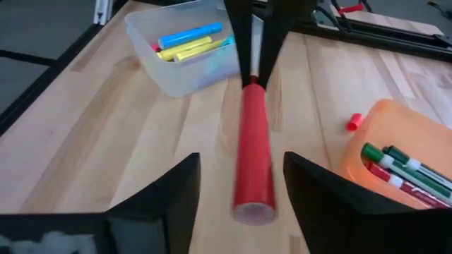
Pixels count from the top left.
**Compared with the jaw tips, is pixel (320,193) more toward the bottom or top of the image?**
Bottom.

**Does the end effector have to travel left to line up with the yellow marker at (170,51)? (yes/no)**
Yes.

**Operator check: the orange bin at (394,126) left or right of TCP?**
right

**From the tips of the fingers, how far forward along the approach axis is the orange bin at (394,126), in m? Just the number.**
0.171

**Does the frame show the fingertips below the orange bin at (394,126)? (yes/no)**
Yes.

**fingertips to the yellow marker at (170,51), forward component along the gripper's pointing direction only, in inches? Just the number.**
10.6

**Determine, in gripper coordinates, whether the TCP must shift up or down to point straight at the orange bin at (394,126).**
down

